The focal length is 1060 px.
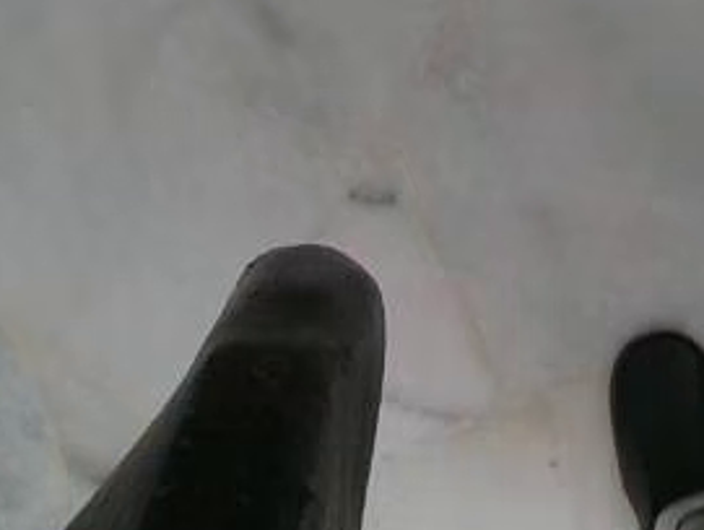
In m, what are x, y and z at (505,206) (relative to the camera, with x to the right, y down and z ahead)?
(0.096, -0.037, 0.653)

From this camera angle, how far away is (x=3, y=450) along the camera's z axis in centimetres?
74.6

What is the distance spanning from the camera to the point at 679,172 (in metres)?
0.626

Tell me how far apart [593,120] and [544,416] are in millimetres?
188

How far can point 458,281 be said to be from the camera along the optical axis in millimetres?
662

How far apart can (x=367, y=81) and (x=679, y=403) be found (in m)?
0.280

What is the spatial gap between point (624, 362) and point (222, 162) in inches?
11.41

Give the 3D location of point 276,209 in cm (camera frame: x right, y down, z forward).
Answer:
(-4.8, -3.6, 69.2)

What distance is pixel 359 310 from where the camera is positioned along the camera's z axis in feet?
0.295

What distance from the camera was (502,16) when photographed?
65.1cm

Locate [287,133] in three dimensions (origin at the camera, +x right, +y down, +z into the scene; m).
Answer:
(-0.041, -0.085, 0.689)

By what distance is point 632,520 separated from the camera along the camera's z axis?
63.8 cm

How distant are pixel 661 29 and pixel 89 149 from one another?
383mm

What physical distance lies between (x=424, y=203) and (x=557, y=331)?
0.116 m

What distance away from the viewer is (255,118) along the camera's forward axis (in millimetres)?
695

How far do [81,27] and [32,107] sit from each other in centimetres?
6.4

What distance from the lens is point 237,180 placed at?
699 mm

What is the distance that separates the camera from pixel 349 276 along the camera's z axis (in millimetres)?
96
